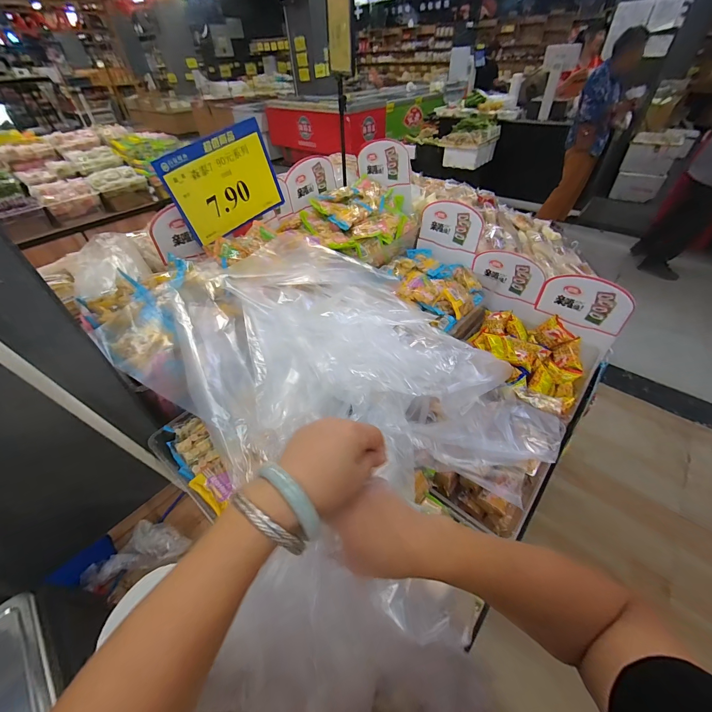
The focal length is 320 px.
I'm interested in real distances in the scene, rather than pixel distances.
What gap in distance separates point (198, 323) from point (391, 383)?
1.270 feet

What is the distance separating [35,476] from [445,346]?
708 mm

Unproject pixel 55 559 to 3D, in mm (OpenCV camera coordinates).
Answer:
(-471, 319, 497)

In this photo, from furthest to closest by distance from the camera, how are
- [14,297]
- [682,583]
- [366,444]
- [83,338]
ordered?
[682,583]
[83,338]
[14,297]
[366,444]

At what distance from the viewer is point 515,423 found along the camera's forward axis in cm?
66.9

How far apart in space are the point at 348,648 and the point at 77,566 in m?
0.507

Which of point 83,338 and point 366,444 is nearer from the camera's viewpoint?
point 366,444

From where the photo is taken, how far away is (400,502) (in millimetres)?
284

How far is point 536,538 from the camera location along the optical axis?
133.2 centimetres

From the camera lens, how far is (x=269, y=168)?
34.11 inches

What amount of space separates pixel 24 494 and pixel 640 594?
1970 millimetres

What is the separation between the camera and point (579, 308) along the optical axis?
0.853 meters

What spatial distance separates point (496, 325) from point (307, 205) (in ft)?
2.320

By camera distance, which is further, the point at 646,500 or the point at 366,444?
the point at 646,500

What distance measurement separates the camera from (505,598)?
0.274 metres

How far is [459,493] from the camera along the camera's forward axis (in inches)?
23.93

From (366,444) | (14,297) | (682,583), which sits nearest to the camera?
(366,444)

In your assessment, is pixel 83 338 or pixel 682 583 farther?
pixel 682 583

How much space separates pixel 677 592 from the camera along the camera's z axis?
1261 mm

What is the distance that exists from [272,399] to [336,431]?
0.306m

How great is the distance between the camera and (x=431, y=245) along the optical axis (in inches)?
41.69

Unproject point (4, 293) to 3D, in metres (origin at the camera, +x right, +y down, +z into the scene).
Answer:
(-0.395, -0.070, 0.357)

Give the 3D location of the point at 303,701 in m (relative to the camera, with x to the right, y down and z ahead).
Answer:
(-0.051, 0.333, 0.306)
